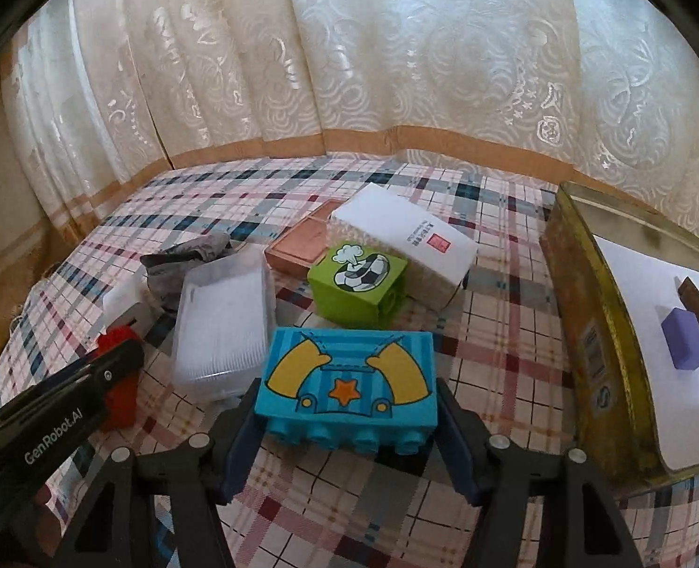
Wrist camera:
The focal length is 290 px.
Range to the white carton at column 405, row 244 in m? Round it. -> 0.14 m.
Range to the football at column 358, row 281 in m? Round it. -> 0.13 m.
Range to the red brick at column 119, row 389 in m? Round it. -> 0.11 m.
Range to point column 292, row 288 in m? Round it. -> 0.17 m.
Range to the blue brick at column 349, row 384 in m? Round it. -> 0.09 m.
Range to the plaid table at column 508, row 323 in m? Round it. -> 0.14 m.
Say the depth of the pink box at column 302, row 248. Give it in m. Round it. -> 0.17 m.
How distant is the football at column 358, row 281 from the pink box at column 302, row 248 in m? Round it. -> 0.06 m.
